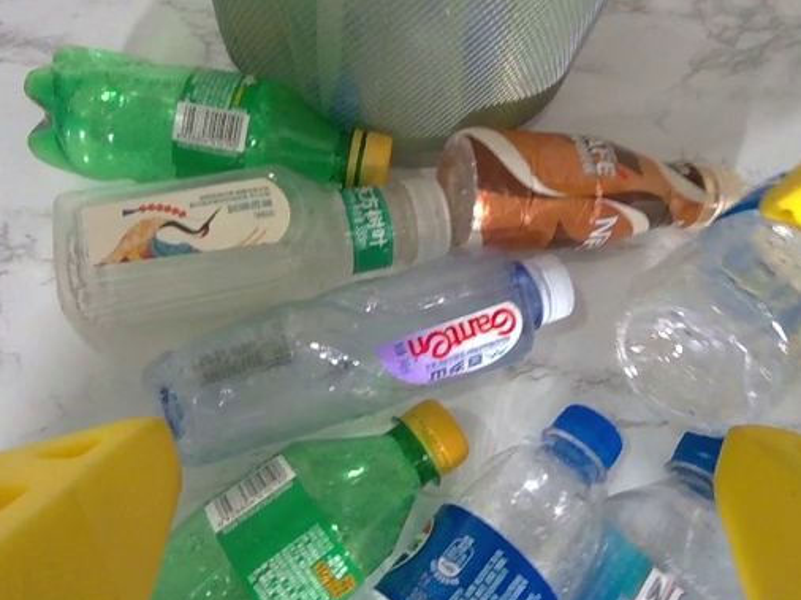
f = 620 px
Query: For alignment with the gripper, which side of the frame should the green bottle @ (x=174, y=122) be shifted toward?
Result: right
Query: The green bottle @ (x=174, y=122) is where the blue-labelled bottle @ (x=491, y=558) has to end up. Which way does it move, left or right?
Result: left
Query: Which lies at a greater distance from the gripper's fingertips, the brown-labelled bottle @ (x=586, y=193) or the yellow cap @ (x=440, y=434)?
Result: brown-labelled bottle
Query: Which direction on screen, down or up, brings the blue-labelled bottle @ (x=491, y=558) to the brown-labelled bottle @ (x=586, y=193)?
Result: up
